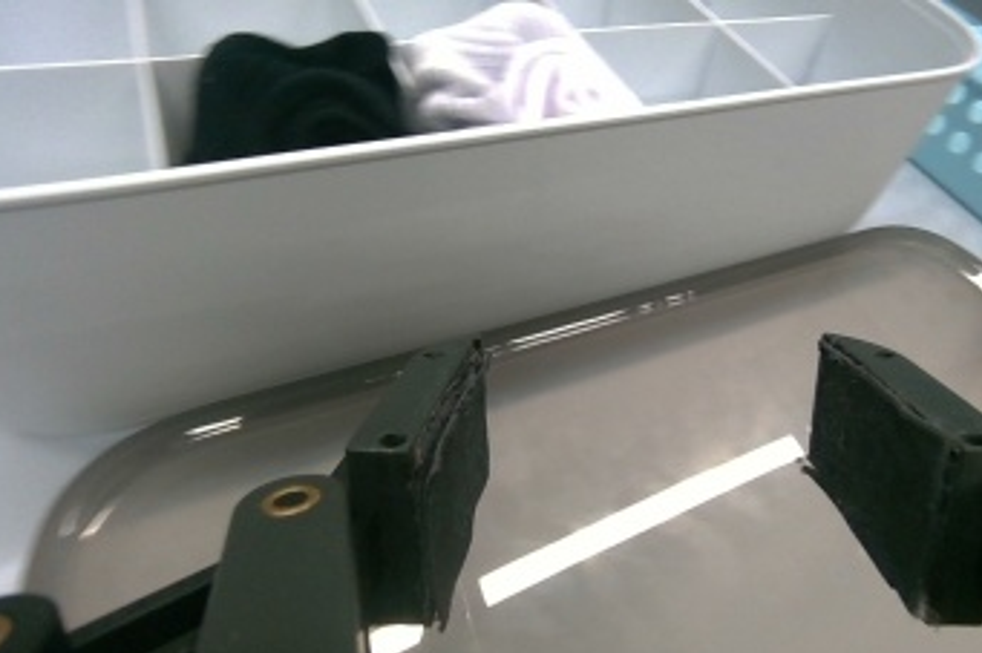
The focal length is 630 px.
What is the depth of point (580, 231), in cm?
16.6
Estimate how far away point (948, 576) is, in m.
0.072
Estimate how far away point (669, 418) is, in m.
0.184
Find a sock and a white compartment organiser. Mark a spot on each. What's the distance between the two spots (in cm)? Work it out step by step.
Sock: pixel (289, 99), depth ≈ 14.1 cm
White compartment organiser: pixel (182, 286), depth ≈ 12.4 cm
Gap across the image ≈ 4.6 cm
Depth gap = 14.1 − 12.4 = 1.7 cm
Distance = √(gap across the image² + depth gap²) = √(4.6² + 1.7²) = 4.9 cm
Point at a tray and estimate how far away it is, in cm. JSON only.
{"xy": [649, 392], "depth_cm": 18.8}
